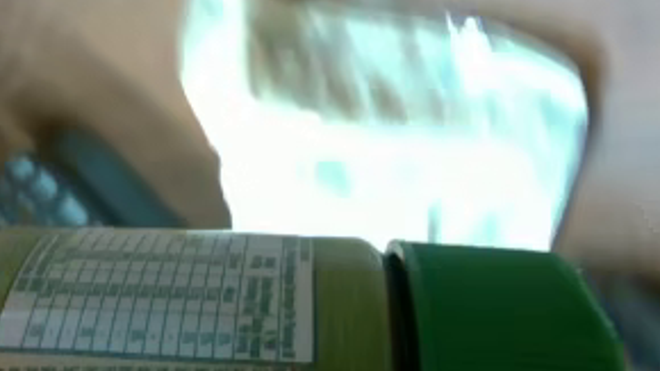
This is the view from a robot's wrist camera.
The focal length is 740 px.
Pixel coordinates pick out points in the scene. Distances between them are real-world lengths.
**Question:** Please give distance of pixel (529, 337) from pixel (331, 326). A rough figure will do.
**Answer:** around 2 centimeters

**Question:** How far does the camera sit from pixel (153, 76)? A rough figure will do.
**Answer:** around 37 centimeters

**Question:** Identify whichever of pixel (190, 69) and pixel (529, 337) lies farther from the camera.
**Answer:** pixel (190, 69)

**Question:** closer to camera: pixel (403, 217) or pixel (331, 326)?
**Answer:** pixel (331, 326)

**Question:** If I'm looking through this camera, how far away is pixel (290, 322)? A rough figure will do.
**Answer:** around 8 centimeters

